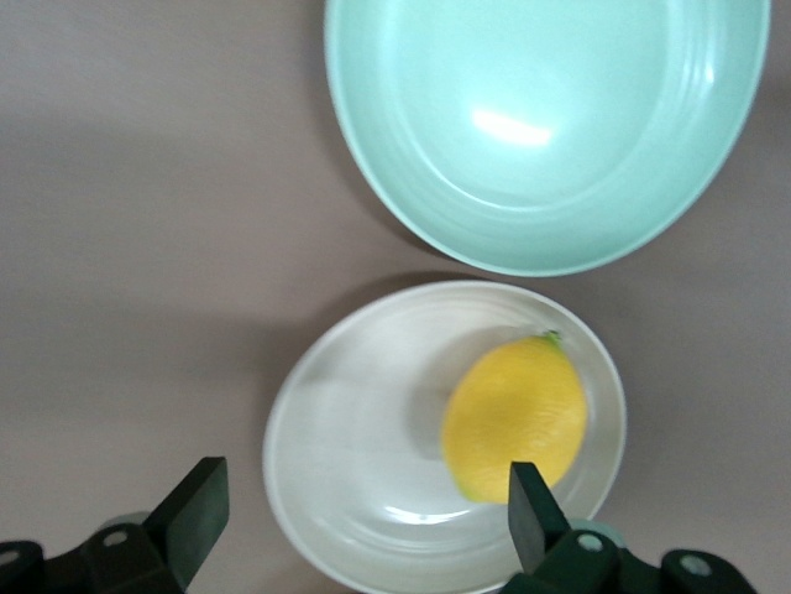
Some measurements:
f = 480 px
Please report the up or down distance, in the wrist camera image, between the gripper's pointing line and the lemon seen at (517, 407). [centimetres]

up 1.0 cm

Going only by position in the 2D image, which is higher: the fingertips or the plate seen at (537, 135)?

the plate seen at (537, 135)

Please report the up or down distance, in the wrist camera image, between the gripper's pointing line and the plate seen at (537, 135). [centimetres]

up 13.8 cm

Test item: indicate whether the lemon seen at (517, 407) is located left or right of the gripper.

right

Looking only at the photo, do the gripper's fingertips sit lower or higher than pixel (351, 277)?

lower

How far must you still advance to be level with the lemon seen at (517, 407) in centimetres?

approximately 5.4 cm

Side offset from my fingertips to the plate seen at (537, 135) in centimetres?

right 7.8 cm

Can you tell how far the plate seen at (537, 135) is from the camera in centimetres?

approximately 23.7 cm

